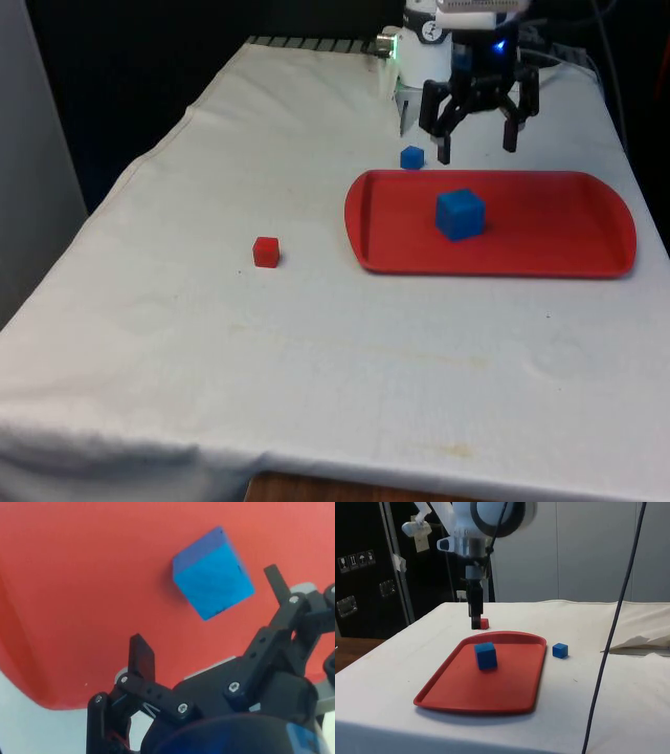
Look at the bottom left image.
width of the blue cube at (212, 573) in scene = 5.2cm
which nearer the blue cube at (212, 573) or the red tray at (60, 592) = the blue cube
